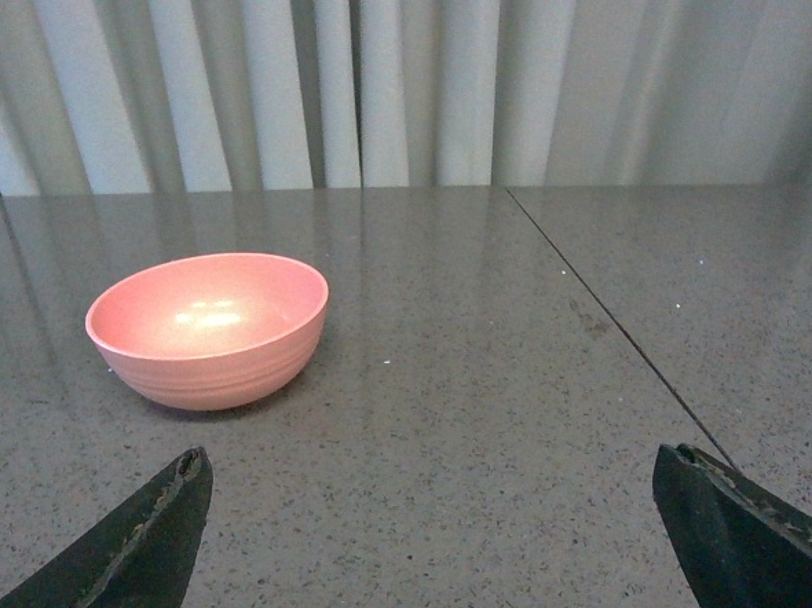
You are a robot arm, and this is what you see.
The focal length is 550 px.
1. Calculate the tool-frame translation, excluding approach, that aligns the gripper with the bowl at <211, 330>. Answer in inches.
4.7 in left; 4.5 in down
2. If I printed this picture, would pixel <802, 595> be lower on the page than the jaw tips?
yes
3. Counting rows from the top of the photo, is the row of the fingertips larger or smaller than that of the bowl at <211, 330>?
larger
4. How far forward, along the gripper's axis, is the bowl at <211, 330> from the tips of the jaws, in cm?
about 24.9 cm
